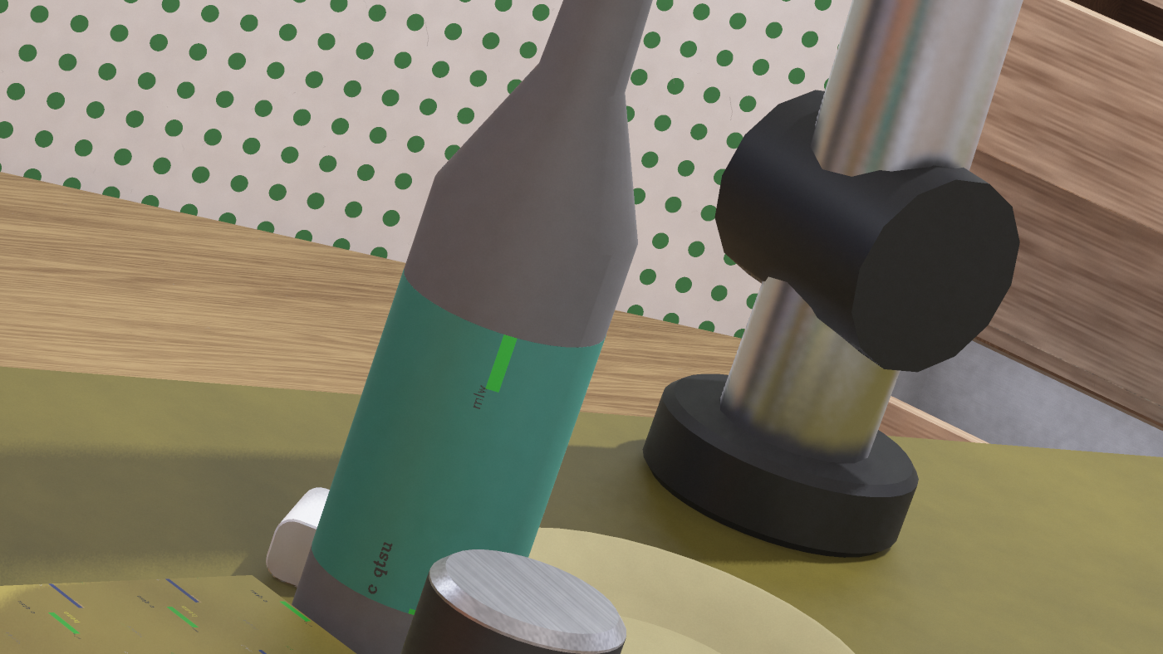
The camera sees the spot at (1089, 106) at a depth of 3.10 metres.
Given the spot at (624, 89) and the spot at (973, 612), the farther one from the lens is the spot at (973, 612).
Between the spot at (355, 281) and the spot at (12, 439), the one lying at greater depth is the spot at (355, 281).
